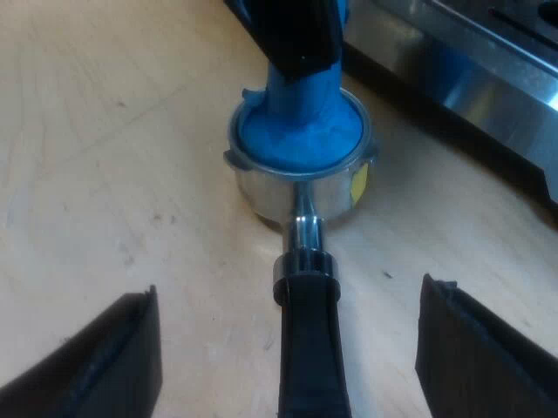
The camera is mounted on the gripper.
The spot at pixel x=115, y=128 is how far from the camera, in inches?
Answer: Its depth is about 10.7 inches.
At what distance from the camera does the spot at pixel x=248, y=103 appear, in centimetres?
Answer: 21.9 centimetres from the camera.
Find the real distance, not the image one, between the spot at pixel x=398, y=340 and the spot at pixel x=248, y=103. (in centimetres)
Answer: Somewhere around 11.4 centimetres.
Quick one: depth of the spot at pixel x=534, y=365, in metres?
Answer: It's about 0.081 metres away.
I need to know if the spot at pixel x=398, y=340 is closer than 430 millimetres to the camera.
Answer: Yes
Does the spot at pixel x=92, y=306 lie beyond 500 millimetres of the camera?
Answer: No
